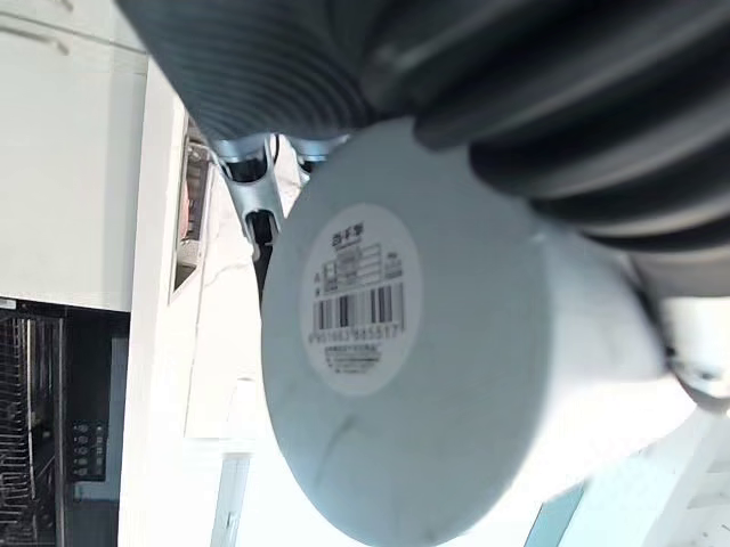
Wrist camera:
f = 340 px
the spot at <422, 422> observed depth: 6.9 cm
camera range to the spot at <155, 223>: 59.7 cm
estimated depth of the spot at <619, 259>: 6.3 cm
